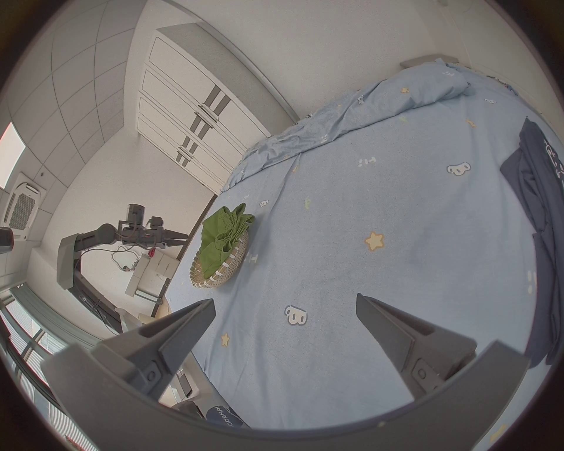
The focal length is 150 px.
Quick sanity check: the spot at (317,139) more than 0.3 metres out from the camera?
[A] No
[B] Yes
B
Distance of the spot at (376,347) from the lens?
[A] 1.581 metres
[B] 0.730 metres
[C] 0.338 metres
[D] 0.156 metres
D
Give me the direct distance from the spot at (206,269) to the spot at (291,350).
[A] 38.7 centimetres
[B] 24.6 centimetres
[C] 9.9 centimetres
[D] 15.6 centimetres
A
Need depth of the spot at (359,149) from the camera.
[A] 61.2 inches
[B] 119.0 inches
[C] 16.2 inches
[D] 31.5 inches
C
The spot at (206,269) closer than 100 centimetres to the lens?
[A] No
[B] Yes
B
